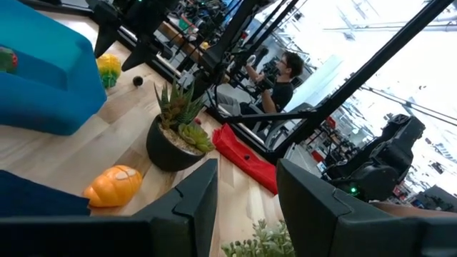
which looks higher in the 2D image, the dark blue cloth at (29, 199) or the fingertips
the fingertips
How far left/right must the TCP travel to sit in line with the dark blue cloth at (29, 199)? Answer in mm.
188 left
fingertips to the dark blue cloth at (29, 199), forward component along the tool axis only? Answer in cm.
7.3
